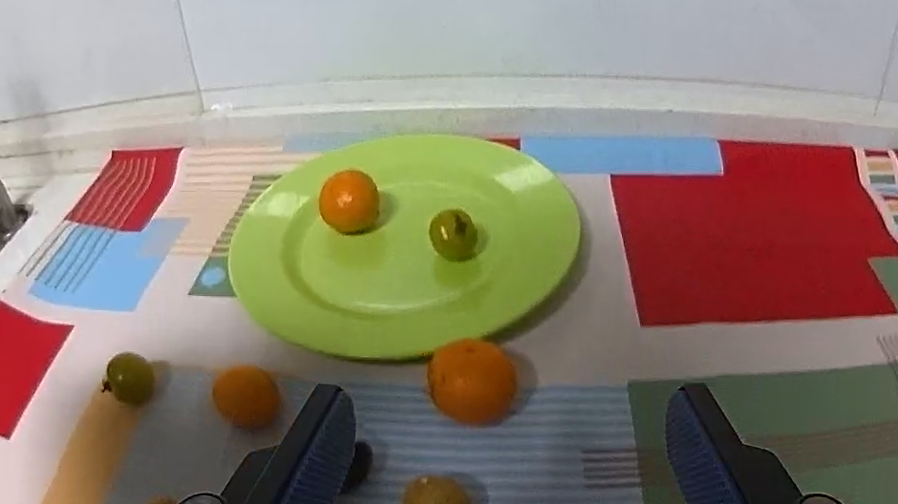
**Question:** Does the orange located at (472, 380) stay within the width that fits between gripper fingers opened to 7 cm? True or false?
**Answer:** True.

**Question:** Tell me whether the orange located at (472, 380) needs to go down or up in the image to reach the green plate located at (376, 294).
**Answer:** up

